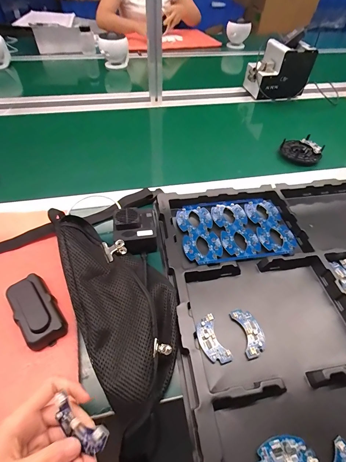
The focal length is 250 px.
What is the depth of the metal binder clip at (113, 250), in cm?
39.3
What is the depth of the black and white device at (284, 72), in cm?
85.1
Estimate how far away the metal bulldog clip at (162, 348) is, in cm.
30.0
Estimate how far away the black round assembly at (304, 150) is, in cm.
64.6
